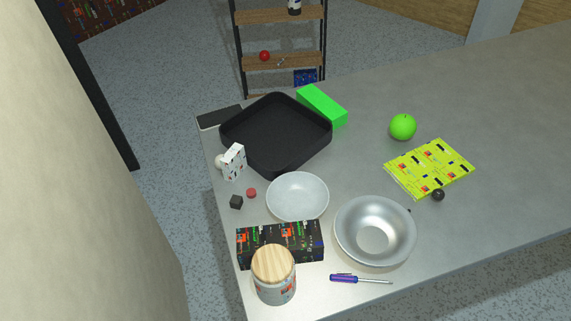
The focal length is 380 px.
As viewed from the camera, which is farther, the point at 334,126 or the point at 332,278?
the point at 334,126

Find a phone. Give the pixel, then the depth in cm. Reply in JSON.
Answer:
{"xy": [216, 117], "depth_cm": 120.4}

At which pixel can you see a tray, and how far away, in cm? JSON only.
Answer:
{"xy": [276, 134], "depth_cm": 114.8}

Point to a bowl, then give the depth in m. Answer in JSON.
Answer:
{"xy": [375, 230], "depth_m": 0.915}

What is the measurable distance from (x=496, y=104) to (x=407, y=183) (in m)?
0.465

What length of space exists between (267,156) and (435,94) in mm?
594

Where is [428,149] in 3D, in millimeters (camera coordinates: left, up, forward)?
(-399, 31, 1065)

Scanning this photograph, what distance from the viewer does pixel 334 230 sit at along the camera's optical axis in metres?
0.860

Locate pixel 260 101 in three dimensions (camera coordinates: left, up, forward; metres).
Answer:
(0.079, 0.185, 1.200)

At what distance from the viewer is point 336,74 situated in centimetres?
285.0

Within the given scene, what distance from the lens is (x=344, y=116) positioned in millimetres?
1142

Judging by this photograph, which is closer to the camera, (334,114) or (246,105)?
(334,114)

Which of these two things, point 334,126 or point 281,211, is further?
point 334,126

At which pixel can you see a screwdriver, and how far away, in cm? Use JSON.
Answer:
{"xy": [354, 279], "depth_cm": 82.6}

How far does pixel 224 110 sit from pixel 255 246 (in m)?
0.541

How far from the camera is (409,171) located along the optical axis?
1.017 meters

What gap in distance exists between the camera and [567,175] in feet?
3.280

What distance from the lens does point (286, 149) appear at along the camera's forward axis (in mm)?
1106

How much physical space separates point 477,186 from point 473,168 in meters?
0.053

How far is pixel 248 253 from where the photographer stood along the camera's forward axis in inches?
32.41

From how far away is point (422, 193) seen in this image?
38.06 inches
